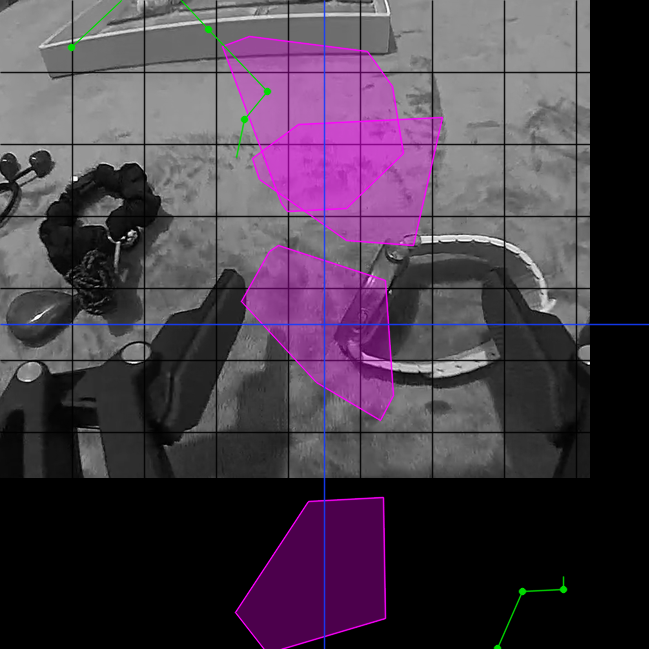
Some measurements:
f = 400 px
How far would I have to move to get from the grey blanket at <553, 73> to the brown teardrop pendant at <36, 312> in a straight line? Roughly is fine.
about 364 mm
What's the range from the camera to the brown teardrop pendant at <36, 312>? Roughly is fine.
about 153 mm
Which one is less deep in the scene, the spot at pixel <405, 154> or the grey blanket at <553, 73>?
the spot at pixel <405, 154>
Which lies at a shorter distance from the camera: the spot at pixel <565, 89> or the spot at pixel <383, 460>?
the spot at pixel <383, 460>
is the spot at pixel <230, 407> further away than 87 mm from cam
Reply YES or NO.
YES
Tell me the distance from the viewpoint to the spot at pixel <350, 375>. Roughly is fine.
about 141 mm
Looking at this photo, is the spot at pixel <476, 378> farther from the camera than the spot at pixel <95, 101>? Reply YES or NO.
NO
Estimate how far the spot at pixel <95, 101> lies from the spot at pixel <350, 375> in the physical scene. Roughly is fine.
about 271 mm
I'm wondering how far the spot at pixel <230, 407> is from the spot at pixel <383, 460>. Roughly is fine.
about 56 mm
